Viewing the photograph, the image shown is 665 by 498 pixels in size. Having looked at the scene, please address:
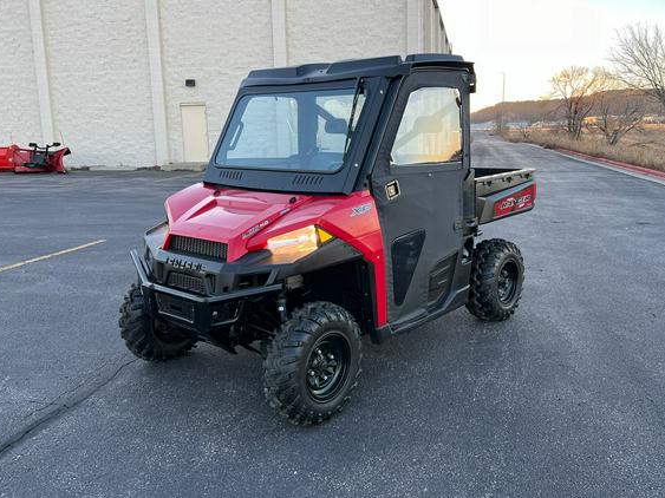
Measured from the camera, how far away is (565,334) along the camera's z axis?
502cm

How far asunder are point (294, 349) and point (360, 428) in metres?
0.70

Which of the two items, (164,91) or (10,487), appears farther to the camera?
(164,91)

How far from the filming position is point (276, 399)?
11.0 ft

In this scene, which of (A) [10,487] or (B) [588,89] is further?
(B) [588,89]

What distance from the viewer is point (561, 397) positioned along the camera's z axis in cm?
386

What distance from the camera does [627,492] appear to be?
2842 mm

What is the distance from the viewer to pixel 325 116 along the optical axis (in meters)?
3.93

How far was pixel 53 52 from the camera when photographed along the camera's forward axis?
24172mm

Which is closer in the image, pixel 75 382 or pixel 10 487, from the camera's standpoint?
pixel 10 487

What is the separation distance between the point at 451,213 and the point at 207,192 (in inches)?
74.0

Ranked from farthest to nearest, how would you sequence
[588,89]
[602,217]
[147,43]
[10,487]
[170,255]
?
[588,89] → [147,43] → [602,217] → [170,255] → [10,487]

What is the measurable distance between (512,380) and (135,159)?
75.9 ft

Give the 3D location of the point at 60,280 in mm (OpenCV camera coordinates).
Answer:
(-3286, 379, 6937)

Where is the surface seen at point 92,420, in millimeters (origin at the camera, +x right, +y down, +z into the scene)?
(-1544, 1107, 3689)

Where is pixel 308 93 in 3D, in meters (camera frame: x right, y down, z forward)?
(-0.17, -1.11, 4.05)

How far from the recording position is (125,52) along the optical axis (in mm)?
23542

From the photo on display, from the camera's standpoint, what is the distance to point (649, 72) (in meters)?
25.6

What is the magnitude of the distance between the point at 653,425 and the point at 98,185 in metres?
17.4

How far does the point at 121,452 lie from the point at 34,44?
2539 centimetres

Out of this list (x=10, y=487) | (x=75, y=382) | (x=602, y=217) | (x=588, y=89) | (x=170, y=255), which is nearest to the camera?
(x=10, y=487)

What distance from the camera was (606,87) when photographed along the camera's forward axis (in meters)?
37.6

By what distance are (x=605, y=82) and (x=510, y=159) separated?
16351mm
